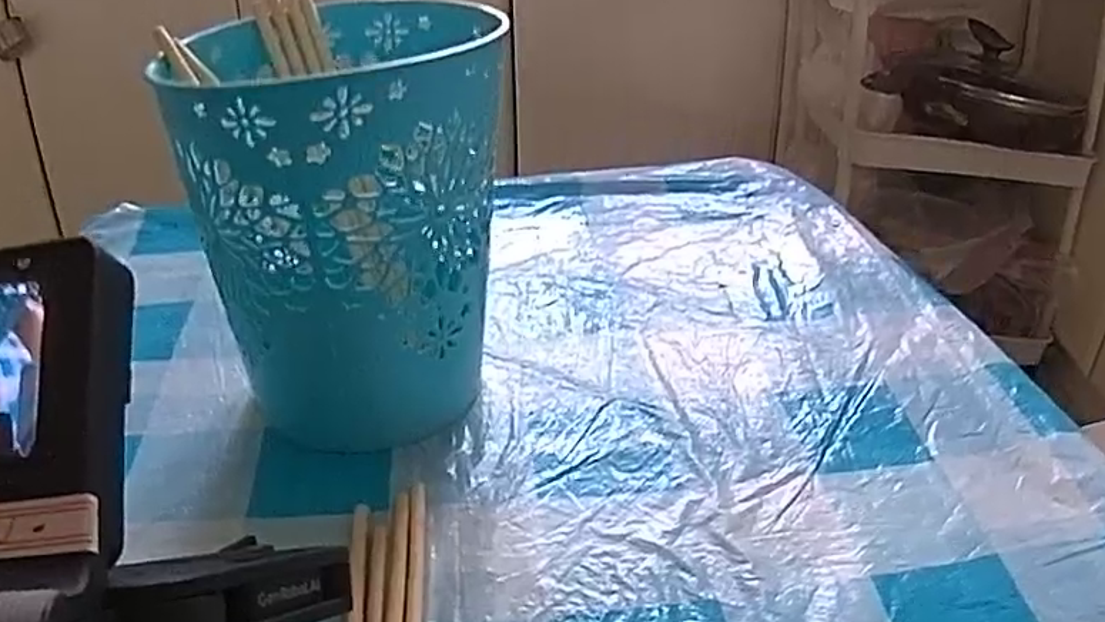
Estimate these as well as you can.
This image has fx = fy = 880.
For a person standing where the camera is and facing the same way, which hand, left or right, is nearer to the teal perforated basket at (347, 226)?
left
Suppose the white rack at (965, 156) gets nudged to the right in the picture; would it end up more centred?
no
